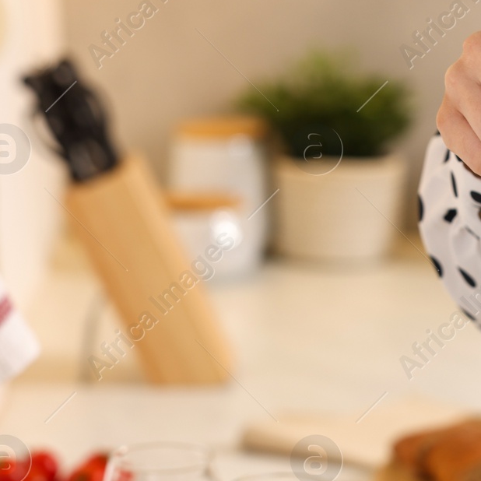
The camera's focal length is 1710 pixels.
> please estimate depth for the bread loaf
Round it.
138 cm
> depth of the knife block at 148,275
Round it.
179 cm
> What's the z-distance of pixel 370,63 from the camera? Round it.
243 cm
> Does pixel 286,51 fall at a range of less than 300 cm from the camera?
yes
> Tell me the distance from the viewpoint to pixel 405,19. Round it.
241 cm
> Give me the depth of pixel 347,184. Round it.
230 cm
